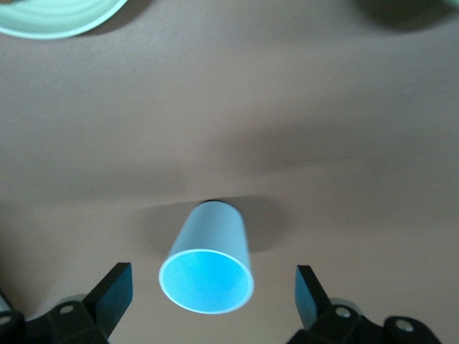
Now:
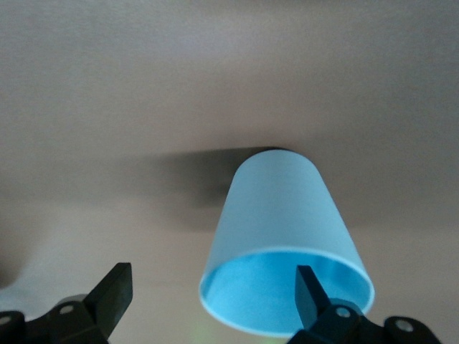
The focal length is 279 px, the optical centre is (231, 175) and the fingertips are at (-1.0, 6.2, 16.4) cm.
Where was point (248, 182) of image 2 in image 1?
[193, 220]
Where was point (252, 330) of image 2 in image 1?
[192, 308]
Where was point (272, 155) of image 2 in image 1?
[210, 204]
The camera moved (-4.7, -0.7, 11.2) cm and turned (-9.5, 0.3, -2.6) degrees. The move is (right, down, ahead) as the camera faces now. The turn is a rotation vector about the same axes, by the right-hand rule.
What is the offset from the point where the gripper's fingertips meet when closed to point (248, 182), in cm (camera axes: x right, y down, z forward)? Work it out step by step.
Same point in image 1: (193, 220)
Lens distortion: small
With the camera's turn undone = (193, 220) rotated by (9.5, -0.3, 2.6) degrees = (191, 172)
Shift in x = 191 − 248 = -57 px
Pixels from centre = 191 − 231 = -40 px
Depth = (focal length × move right − pixels from centre × move ahead) / shift = (279 × (-4.7) − (-40) × 11.2) / (-57) = (-1311.3 − (-448)) / (-57) = -863.3 / (-57) = 15.1 cm
Right of the camera = (x − centre x) × depth / focal length = (248 − 231) × 15.1 / 279 = 0.9 cm
Down from the camera = (y − centre y) × depth / focal length = (182 − 175) × 15.1 / 279 = 0.4 cm
From the fingertips = (right, down, depth) − fingertips = (0.9, 0.4, 15.1) − (-1.0, 6.2, 16.4) = (1.9, -5.8, -1.3) cm
Would the fingertips close on that exact spot? no
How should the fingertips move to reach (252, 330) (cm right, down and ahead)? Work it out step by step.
Same point in image 1: (192, 308)
Lens distortion: small
With the camera's turn undone = (192, 308) rotated by (9.5, -0.3, 2.6) degrees = (188, 253)
Shift in y = 253 − 330 = -77 px
Pixels from centre = 253 − 175 = 78 px
Depth = (focal length × move down − pixels from centre × move ahead) / shift = (279 × (-0.7) − 78 × 11.2) / (-77) = (-195.3 − 873.6) / (-77) = -1068.9 / (-77) = 13.9 cm
Right of the camera = (x − centre x) × depth / focal length = (252 − 231) × 13.9 / 279 = 1.0 cm
Down from the camera = (y − centre y) × depth / focal length = (330 − 175) × 13.9 / 279 = 7.7 cm
From the fingertips = (right, down, depth) − fingertips = (1.0, 7.7, 13.9) − (-1.0, 6.2, 16.4) = (2.0, 1.5, -2.5) cm
Would the fingertips close on that exact spot? maybe
